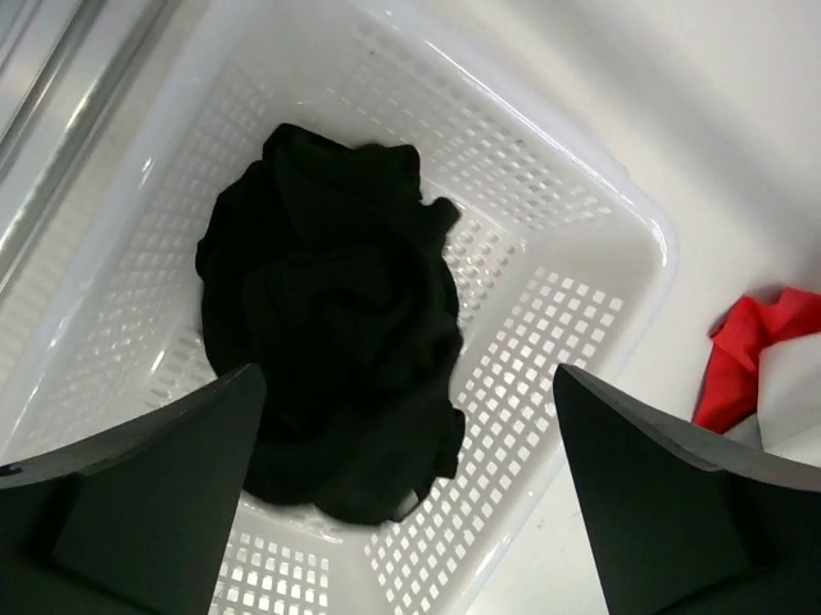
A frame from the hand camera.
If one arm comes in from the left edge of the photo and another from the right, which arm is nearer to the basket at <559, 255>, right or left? right
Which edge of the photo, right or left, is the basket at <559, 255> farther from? left
